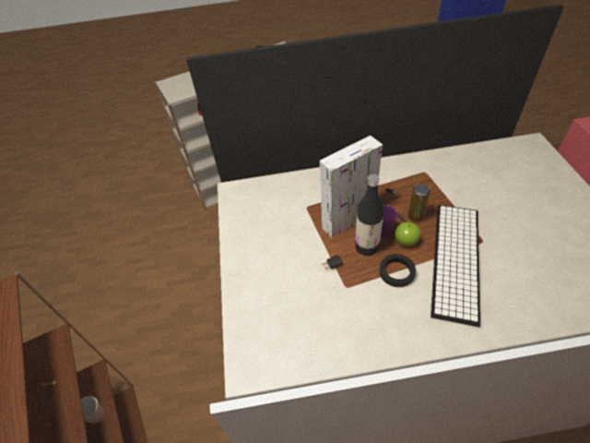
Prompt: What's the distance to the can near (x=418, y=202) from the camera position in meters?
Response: 1.30 meters

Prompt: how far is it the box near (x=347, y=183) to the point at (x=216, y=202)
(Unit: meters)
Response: 1.60 meters

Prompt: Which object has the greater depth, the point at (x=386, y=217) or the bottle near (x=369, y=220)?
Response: the point at (x=386, y=217)

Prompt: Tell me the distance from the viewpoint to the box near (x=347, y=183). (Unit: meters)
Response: 1.21 meters

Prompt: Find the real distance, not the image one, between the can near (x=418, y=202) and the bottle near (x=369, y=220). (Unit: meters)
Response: 0.23 meters

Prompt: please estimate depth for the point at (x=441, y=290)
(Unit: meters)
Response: 1.18 meters

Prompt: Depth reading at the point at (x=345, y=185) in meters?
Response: 1.21 meters

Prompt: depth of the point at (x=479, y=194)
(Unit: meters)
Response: 1.44 meters

